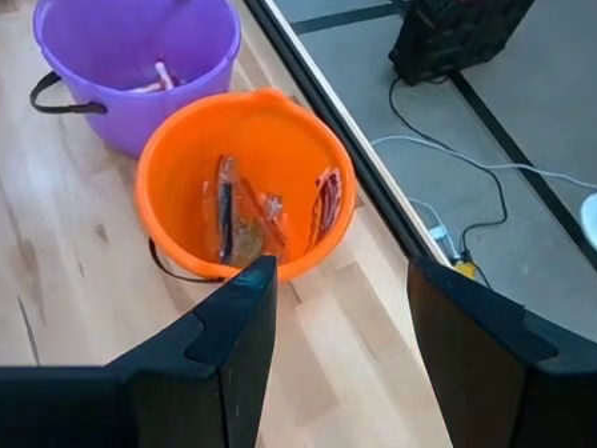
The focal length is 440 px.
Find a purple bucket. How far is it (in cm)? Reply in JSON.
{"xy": [120, 16], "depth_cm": 45.8}
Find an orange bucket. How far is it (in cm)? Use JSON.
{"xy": [251, 127], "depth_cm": 39.0}
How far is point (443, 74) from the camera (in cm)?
179.4
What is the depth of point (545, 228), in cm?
156.3
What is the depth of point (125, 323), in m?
0.396
